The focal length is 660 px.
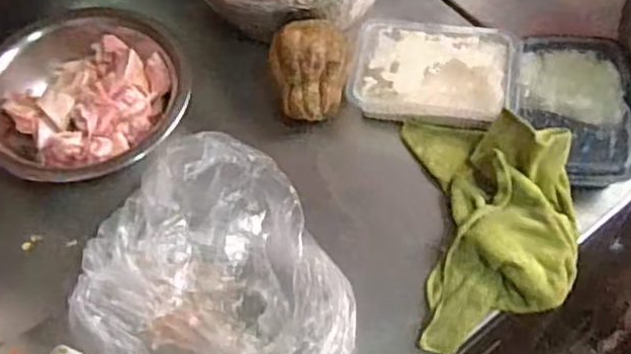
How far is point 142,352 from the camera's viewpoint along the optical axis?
0.660 metres

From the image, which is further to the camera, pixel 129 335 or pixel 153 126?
pixel 153 126

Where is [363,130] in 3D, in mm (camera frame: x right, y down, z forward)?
(59, -56, 810)

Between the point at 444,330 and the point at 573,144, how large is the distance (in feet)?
0.855

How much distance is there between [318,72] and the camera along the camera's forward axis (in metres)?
0.764

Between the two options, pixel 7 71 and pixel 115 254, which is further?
pixel 7 71

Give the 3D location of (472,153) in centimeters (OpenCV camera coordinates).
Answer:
(18.2, -2.8, 75.8)

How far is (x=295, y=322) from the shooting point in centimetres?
65.3

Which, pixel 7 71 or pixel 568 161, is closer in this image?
pixel 568 161

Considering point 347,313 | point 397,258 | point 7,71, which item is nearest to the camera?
point 347,313

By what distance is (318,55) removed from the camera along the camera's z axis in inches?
29.92

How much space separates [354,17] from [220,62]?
211 mm

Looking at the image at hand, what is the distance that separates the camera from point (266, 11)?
2.547 ft

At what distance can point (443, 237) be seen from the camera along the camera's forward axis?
0.714 meters

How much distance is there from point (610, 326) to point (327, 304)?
3.747 feet

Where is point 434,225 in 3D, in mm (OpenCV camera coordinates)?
(132, 53, 726)

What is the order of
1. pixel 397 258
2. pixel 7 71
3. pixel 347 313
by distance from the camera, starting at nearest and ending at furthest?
pixel 347 313 → pixel 397 258 → pixel 7 71

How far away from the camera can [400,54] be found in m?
0.805

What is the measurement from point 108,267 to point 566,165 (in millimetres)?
507

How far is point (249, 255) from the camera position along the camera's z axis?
0.712 m

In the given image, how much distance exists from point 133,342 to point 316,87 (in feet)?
1.112

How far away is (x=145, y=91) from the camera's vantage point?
804 mm

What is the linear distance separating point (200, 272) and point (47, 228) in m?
0.186
